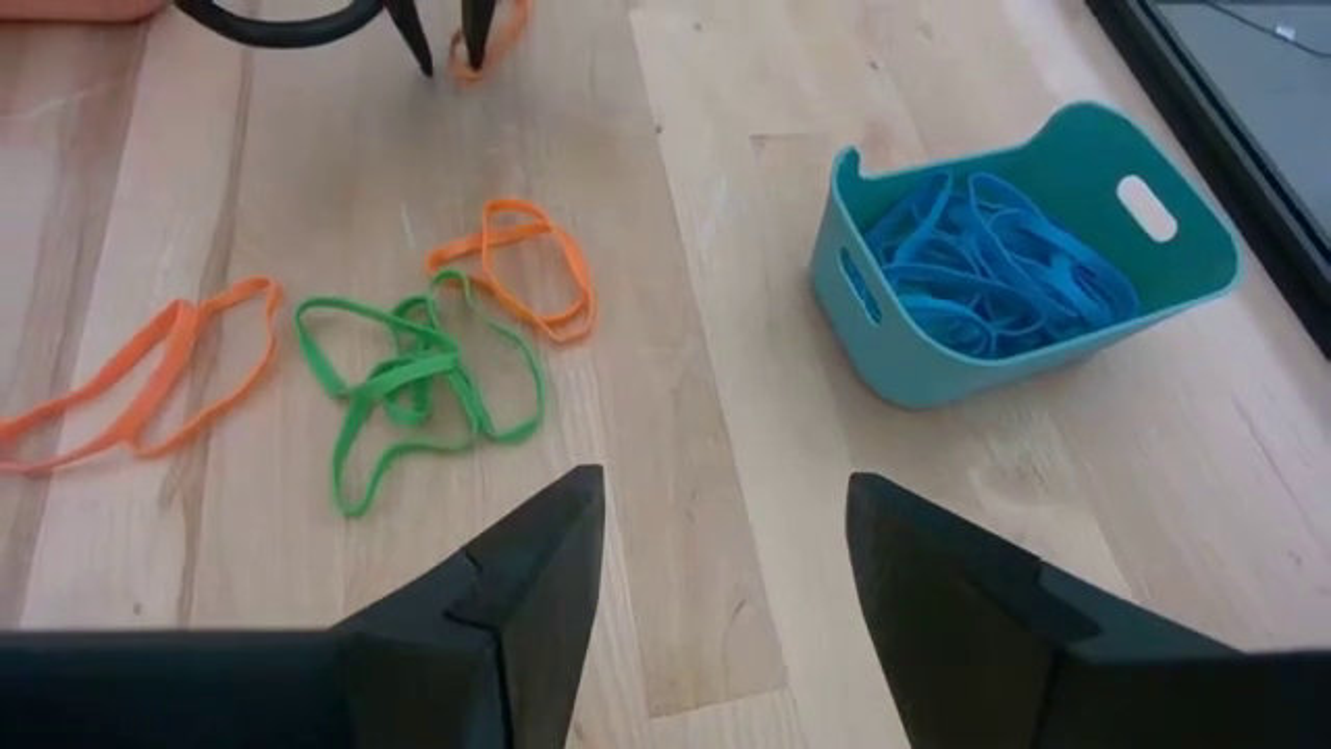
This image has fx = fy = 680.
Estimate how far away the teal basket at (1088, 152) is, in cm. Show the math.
True span ≈ 15.9 cm
Edge pixels: (820, 300), (1189, 183)
Apparent span = √((1189 − 820)² + (300 − 183)²) = 387 px
Distance = focal length × true span / apparent span = 680 × 15.9 / 387 = 27.9 cm
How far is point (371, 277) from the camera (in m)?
0.274
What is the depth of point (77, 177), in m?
0.278
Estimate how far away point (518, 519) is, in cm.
8.3
